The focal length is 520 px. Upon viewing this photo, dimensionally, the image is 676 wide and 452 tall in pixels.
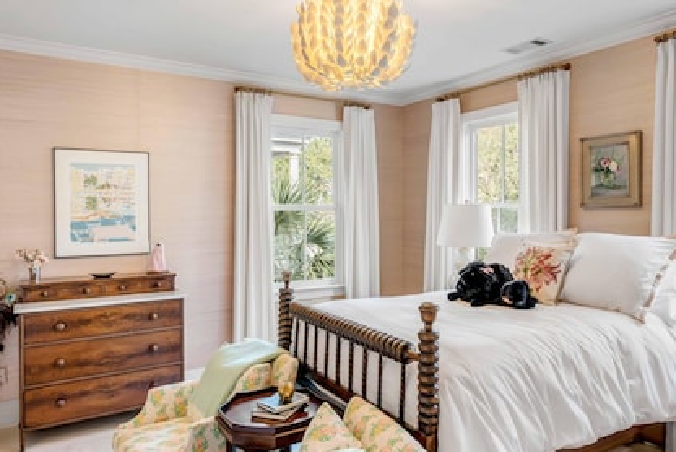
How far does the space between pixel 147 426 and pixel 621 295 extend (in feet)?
8.19

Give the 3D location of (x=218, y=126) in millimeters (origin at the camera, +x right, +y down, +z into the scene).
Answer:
(-998, -845, 4365)

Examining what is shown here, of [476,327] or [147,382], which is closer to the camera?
[476,327]

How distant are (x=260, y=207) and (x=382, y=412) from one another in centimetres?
262

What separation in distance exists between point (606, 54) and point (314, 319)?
8.62 ft

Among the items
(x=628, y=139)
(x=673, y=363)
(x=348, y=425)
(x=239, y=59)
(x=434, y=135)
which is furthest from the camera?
(x=434, y=135)

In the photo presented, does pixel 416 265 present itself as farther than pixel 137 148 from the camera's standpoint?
Yes

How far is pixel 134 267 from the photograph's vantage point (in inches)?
160

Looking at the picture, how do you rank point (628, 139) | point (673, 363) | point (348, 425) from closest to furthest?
point (348, 425), point (673, 363), point (628, 139)

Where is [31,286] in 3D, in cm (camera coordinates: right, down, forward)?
(-199, 39, 349)

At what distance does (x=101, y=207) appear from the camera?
155 inches

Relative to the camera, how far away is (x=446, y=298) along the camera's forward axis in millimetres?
3196

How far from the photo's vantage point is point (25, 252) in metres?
3.66

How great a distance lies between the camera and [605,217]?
135 inches

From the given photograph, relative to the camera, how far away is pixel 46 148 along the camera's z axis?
12.3 ft

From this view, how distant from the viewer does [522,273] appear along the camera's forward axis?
3085 millimetres

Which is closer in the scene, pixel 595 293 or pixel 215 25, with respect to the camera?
pixel 595 293

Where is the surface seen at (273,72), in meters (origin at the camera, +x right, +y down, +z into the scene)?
(-0.54, -1.32, 4.40)

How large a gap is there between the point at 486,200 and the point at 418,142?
3.41 ft

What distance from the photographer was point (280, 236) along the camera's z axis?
4815 mm

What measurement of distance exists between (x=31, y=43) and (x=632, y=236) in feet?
13.6

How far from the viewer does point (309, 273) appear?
195 inches

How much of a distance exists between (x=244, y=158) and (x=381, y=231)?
165 cm
